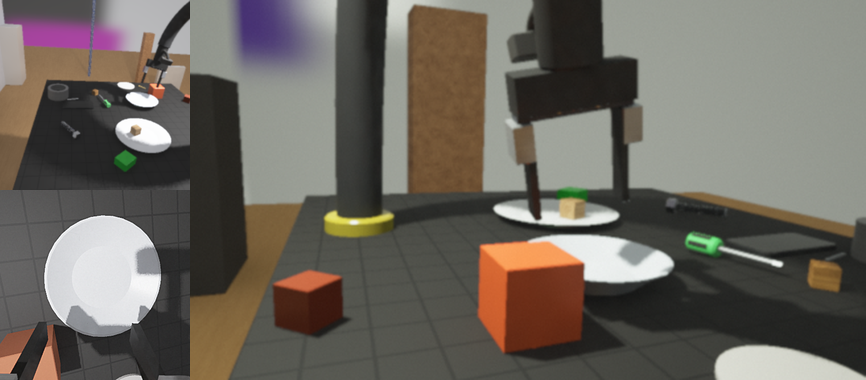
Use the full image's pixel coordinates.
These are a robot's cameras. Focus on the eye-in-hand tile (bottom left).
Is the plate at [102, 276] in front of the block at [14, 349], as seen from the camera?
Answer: No
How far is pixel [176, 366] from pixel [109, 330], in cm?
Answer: Approximately 17 cm
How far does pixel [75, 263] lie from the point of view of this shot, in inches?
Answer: Approximately 8 in
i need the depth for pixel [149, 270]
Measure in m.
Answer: Approximately 0.22 m
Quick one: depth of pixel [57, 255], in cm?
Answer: Approximately 19 cm
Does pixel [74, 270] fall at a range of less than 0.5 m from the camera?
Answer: Yes
